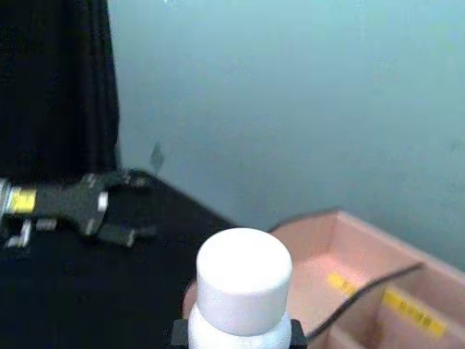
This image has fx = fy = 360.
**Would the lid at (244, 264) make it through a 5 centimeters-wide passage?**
yes

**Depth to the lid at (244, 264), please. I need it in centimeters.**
12.0

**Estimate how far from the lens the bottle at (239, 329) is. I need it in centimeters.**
12.2

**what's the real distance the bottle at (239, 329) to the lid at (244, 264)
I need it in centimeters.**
2.2

